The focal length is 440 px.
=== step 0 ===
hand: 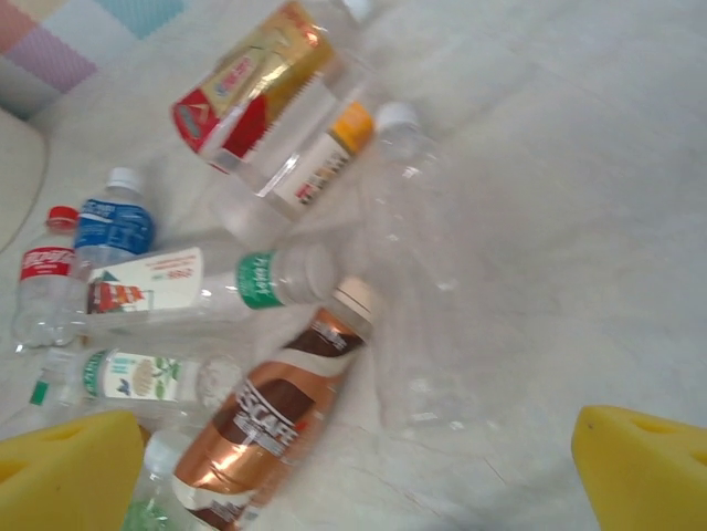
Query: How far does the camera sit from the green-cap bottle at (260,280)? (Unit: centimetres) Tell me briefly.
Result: The camera is 28.4 cm from the green-cap bottle at (260,280).
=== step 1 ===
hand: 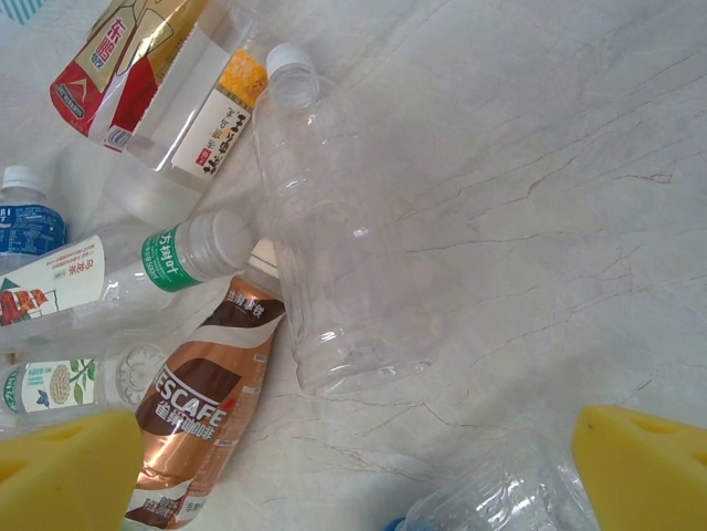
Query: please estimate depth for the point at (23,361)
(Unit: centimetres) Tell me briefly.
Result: The point at (23,361) sits about 30.4 cm away.
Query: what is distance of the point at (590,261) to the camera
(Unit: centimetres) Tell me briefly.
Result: 19.8 cm.
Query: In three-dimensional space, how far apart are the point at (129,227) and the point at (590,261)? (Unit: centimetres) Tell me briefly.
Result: Approximately 27.1 cm.
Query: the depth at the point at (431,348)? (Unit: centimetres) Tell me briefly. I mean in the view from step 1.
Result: It's 22.5 cm away.
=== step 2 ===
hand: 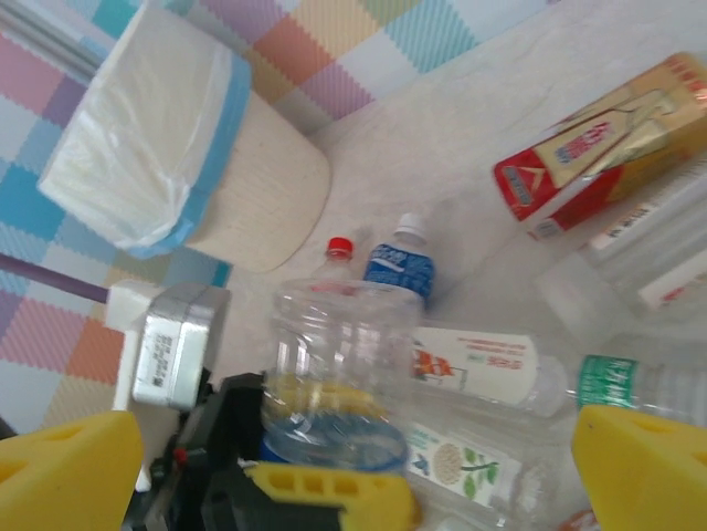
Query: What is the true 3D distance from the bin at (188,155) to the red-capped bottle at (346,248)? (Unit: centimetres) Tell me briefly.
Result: roughly 20.7 cm
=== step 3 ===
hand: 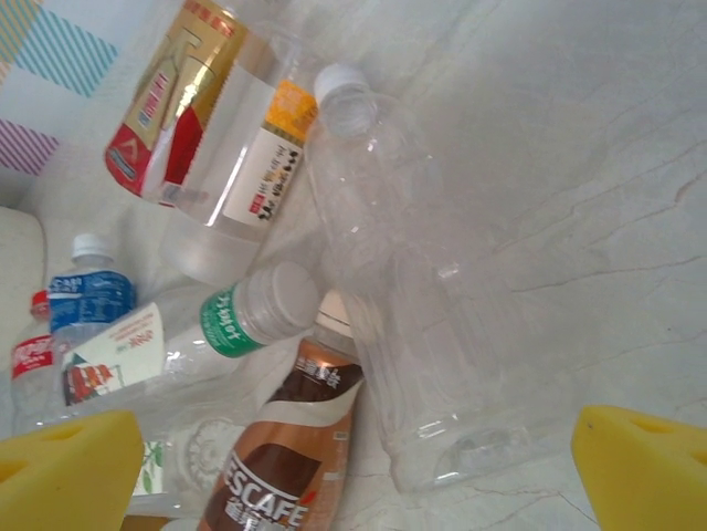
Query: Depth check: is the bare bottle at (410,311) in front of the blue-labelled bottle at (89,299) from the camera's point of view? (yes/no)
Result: Yes
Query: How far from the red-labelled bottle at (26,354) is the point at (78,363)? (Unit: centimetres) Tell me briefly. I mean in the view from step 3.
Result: That's roughly 14.1 cm.
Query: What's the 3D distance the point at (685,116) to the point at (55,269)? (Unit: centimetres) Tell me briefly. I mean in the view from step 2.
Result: Around 75.3 cm, point to point.
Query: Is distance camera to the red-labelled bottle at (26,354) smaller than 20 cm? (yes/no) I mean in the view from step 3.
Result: No
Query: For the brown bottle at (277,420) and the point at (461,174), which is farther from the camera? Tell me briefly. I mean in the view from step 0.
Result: Looks like the point at (461,174).
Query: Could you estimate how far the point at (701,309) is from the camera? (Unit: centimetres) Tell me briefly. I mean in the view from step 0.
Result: Around 20.7 cm.
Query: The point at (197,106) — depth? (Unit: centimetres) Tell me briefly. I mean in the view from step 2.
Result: Maybe 48.9 cm.
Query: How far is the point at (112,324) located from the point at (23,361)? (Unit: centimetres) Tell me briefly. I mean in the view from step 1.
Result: Approximately 7.9 cm.
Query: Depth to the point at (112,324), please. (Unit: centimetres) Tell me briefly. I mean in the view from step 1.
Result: Roughly 28.9 cm from the viewpoint.
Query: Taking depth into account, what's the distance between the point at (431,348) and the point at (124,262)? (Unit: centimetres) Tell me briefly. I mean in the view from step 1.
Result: Around 19.1 cm.
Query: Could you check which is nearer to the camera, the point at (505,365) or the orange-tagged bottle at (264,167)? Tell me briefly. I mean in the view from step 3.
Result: That's the point at (505,365).
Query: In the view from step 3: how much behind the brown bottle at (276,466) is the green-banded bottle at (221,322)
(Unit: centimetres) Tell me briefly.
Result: The green-banded bottle at (221,322) is 4.2 cm farther back.
